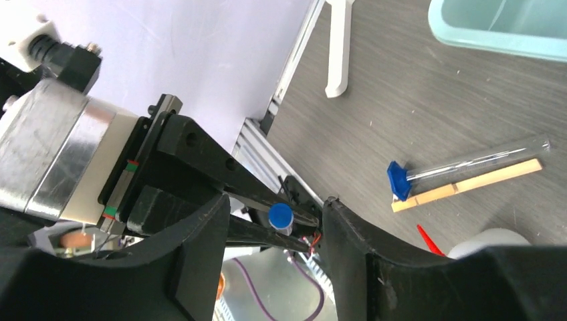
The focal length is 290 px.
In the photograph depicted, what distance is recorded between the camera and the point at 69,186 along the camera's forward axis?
0.127m

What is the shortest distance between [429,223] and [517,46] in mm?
253

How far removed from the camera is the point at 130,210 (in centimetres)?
14.0

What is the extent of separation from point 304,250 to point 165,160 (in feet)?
0.367

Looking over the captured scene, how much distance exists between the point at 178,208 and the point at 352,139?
393 millimetres

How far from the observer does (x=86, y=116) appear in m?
0.130

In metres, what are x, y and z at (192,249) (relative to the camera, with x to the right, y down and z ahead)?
(-0.025, 0.025, 0.084)

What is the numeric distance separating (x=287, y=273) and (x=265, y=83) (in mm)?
433

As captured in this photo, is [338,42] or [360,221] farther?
[338,42]

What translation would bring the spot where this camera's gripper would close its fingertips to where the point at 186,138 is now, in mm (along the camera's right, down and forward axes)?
(-47, -32, 5)

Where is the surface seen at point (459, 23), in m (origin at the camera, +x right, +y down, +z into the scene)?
(0.166, -0.130, 0.265)

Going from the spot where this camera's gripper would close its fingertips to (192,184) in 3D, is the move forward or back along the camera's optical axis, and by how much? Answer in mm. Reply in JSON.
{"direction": "forward", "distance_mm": 22}

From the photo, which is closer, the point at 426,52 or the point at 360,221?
the point at 360,221

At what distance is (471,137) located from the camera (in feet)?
1.179

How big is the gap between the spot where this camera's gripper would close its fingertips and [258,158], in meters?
0.542

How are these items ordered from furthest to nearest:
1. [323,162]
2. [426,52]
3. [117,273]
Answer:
[323,162], [426,52], [117,273]

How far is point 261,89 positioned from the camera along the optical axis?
27.49 inches

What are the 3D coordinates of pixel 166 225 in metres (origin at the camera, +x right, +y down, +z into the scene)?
(-0.057, 0.030, 0.144)

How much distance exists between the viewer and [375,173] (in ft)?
1.510

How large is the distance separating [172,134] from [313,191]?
17.17 inches

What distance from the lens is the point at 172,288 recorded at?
0.069 metres

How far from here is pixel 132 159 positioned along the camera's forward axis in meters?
0.149

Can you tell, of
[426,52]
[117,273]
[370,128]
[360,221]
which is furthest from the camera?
[370,128]

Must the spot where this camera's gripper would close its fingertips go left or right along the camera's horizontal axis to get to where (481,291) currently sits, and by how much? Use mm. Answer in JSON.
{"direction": "right", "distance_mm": 28}

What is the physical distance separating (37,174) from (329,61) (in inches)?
18.27

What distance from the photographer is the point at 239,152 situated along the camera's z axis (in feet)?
2.480

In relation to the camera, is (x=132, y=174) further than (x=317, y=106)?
No
